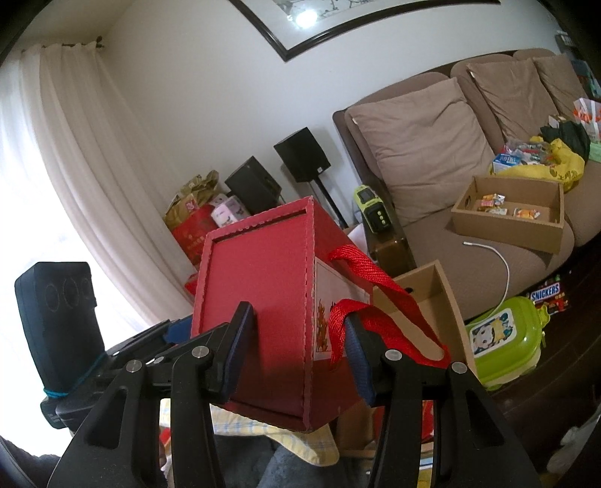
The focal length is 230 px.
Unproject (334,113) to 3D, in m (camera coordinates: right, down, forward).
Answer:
(0.201, -0.678, 1.010)

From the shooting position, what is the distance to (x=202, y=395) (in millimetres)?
59

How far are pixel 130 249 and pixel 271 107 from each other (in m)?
0.955

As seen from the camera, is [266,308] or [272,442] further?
[272,442]

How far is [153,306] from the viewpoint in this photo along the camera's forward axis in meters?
0.790

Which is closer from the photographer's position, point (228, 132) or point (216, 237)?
point (216, 237)

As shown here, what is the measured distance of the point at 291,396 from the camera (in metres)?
0.090

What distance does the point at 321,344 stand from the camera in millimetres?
103

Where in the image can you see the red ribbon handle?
[381, 321]

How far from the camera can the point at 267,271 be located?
0.129m

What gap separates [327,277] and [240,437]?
14.91 inches

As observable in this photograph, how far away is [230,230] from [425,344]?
1.620 ft

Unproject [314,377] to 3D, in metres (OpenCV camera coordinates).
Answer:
(0.009, 0.058, 0.092)

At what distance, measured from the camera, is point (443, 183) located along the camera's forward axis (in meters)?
0.706

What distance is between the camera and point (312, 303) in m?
0.105

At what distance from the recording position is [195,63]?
0.897 meters

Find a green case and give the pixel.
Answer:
[507,338]

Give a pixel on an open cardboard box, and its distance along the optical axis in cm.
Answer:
[425,296], 52.2 cm

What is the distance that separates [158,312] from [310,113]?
3.837ft

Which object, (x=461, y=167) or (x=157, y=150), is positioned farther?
(x=157, y=150)
